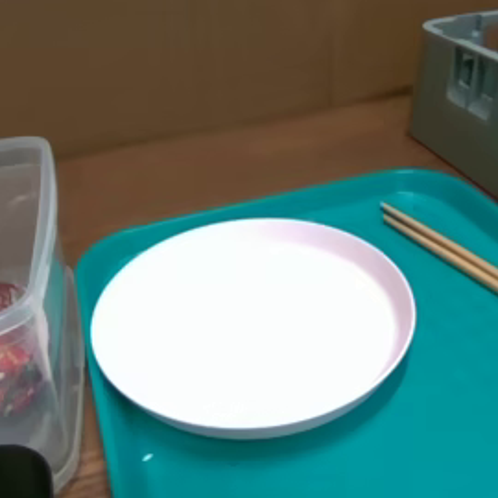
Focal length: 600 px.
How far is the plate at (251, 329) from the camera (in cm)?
34.0
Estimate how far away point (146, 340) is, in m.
0.351
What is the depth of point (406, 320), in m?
0.340
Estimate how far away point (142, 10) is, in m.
0.543
